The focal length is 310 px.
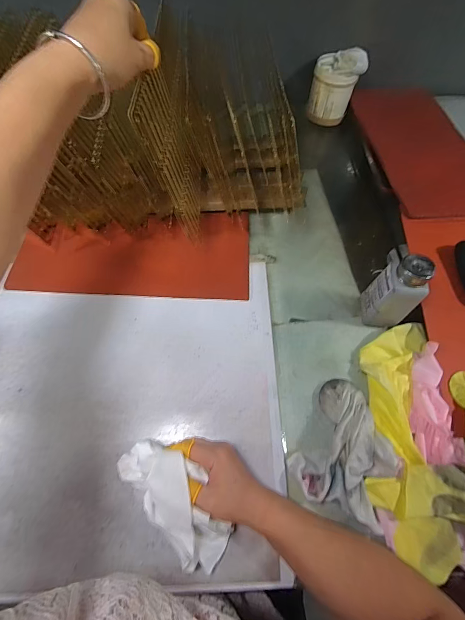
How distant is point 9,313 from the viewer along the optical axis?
1.544 feet

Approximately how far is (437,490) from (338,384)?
15.6 centimetres

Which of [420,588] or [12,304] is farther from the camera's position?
[12,304]

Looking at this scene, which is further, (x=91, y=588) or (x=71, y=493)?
(x=71, y=493)

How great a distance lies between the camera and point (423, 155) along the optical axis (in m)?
0.653

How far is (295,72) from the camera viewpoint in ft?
2.403

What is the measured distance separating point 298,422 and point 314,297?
211 mm

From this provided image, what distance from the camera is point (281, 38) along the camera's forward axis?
0.696 m

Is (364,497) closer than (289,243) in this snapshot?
Yes

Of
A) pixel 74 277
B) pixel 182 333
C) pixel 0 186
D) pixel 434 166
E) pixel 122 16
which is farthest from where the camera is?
pixel 434 166

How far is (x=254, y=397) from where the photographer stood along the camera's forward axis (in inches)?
16.72

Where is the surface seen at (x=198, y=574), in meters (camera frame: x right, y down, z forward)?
(-0.037, 0.287, 0.331)

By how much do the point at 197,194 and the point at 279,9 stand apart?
0.497 m

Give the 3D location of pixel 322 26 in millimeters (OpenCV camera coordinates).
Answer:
(198, -625, 674)

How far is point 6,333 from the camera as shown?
46.0cm

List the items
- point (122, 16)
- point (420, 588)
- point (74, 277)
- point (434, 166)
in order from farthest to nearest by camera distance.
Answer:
point (434, 166)
point (74, 277)
point (420, 588)
point (122, 16)

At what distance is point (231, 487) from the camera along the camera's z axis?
317 millimetres

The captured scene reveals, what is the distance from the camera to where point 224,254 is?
1.761ft

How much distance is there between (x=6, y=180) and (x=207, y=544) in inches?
15.37

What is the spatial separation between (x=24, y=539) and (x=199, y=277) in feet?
1.309

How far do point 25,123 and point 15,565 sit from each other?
0.433 meters

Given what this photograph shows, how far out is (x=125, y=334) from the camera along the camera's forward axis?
18.26 inches

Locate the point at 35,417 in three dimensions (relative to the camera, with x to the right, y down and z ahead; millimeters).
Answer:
(-262, 143, 407)
